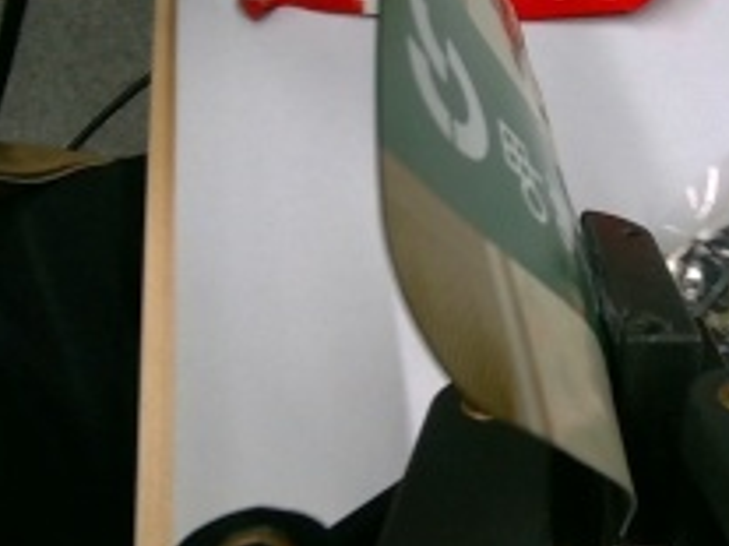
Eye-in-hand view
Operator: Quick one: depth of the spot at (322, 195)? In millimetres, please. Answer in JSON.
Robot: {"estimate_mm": 313}
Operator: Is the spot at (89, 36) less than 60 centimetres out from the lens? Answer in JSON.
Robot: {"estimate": false}
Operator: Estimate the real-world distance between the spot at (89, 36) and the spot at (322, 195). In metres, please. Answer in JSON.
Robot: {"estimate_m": 1.098}
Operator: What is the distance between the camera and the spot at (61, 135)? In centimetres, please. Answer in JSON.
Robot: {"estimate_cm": 119.1}
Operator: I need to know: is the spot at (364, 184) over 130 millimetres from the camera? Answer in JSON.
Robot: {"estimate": true}
